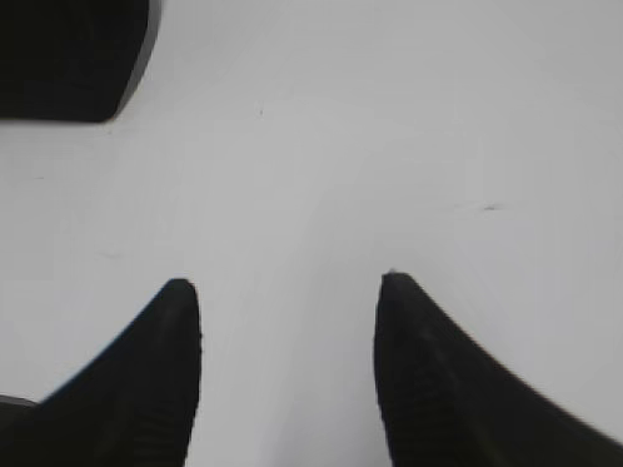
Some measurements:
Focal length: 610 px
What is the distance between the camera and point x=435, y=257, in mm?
329 mm from the camera.
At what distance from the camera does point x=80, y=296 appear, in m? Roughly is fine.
Somewhere near 0.32 m.
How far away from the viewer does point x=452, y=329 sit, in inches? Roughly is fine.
Approximately 4 in.
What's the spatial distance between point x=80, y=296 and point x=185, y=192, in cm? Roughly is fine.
My estimate is 8 cm.
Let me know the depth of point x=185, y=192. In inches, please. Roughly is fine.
It's about 14 in away.
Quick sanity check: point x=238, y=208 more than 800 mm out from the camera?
no
